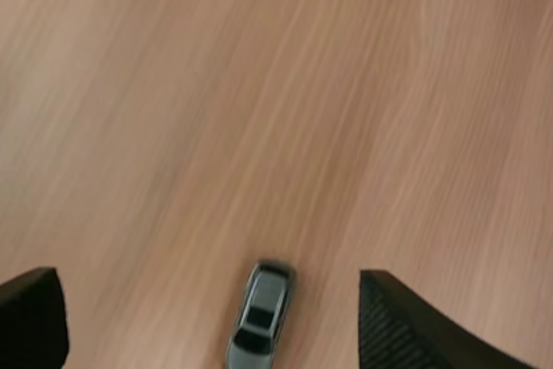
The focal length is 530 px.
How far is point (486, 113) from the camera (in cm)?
34.6
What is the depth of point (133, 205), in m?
0.320
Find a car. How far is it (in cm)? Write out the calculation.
Pixel: (251, 347)
Opposite edges: (238, 315), (281, 328)
Size in pixels = √((281 - 238)² + (328 - 315)²) = 45 px
Actual size ≈ 2.5 cm
Distance from the camera = focal length · actual size / size in pixels = 530 · 2.5 / 45 = 29.4 cm
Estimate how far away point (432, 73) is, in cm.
35.2
